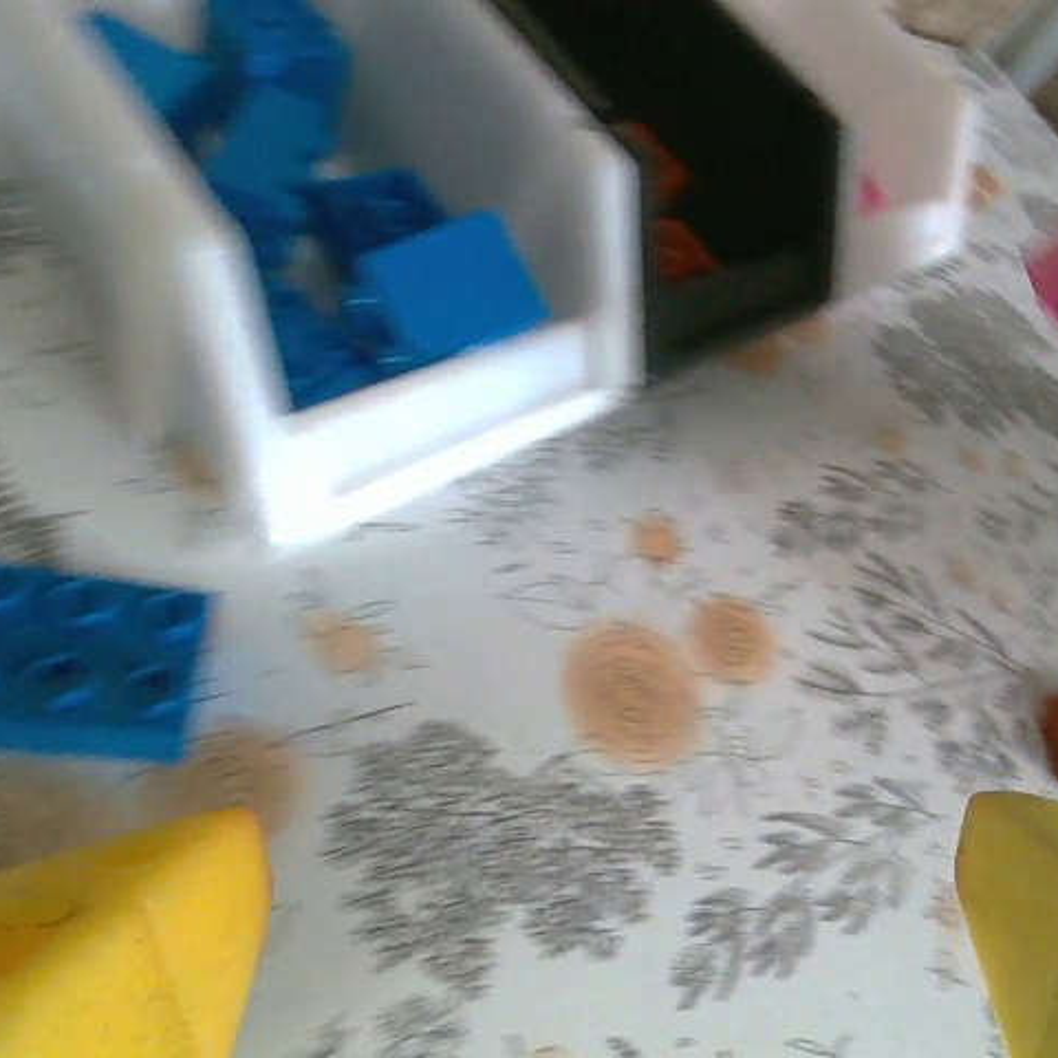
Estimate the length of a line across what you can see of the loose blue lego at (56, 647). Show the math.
Actual size ≈ 3.6 cm
Opposite edges: (44, 755), (66, 571)
Size in the image = √((66 − 44)² + (755 − 571)²) = 185 px
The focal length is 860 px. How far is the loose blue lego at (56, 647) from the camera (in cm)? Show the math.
Depth = focal length × actual size ÷ size in the image = 860 × 3.6 ÷ 185 = 16.7 cm
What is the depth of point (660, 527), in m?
0.273
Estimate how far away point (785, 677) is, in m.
0.263
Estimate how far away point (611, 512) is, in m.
0.268
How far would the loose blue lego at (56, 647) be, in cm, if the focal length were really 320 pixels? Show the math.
Depth = focal length × actual size ÷ size in the image = 320 × 3.6 ÷ 185 = 6.2 cm
